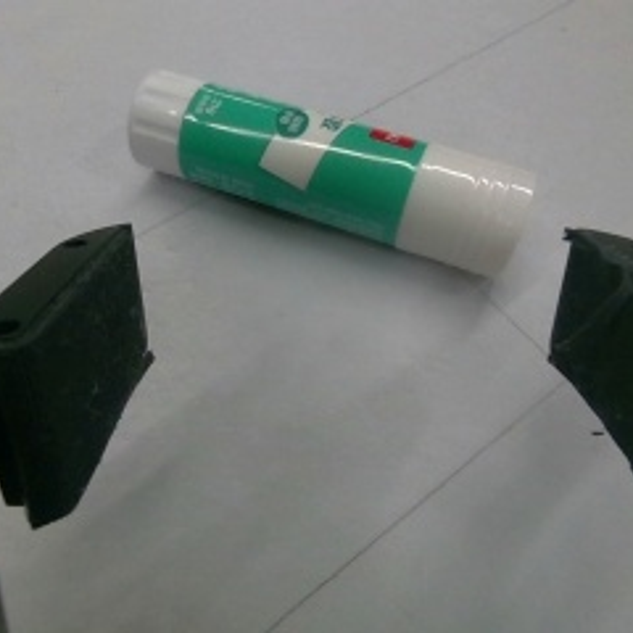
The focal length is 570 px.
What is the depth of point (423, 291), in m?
0.140
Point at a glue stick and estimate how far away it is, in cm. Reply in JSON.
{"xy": [394, 188], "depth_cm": 12.8}
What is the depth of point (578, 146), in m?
0.161
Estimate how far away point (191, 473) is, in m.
0.118
